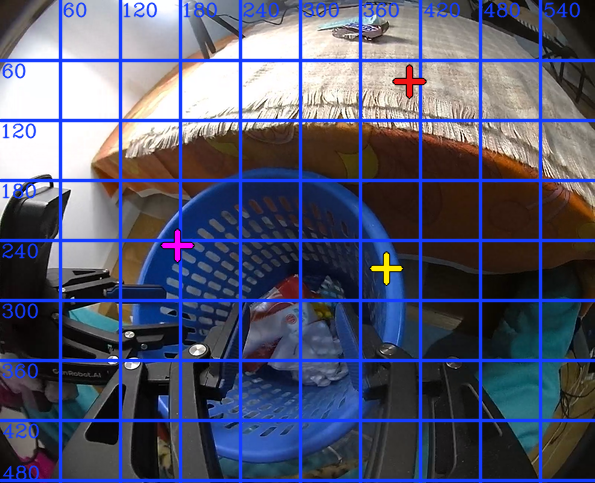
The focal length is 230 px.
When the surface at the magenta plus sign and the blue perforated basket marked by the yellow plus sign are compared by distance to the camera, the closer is the blue perforated basket marked by the yellow plus sign.
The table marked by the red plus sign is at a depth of 12.7 cm.
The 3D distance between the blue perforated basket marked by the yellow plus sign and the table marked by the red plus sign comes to 14.6 cm.
